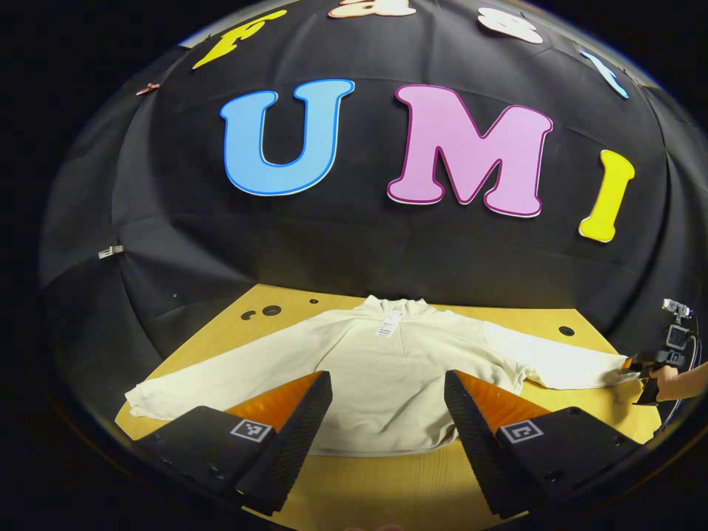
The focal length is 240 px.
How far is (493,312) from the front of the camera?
566 millimetres

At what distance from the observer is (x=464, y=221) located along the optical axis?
476 mm

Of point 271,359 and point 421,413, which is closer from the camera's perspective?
point 421,413

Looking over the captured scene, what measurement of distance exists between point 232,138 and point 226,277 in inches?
20.04

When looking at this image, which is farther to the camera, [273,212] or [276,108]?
[273,212]

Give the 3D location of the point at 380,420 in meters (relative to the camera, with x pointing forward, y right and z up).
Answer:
(0.287, 0.031, -0.269)

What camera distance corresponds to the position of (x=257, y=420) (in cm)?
8.2

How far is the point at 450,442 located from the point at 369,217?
0.519 meters

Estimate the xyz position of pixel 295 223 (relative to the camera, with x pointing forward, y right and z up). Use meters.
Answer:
(0.577, -0.150, 0.119)

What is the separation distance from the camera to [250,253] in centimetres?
67.1

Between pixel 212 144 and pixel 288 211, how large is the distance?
0.327 metres

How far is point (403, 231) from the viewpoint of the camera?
0.528 meters

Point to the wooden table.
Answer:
(390, 486)

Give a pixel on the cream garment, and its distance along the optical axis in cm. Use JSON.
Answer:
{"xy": [390, 376], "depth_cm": 38.8}

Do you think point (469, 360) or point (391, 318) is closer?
point (469, 360)

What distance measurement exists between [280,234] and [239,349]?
1.129 feet

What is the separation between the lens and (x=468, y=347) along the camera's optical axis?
429 millimetres

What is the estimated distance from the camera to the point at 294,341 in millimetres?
496

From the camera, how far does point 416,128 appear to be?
1.252ft
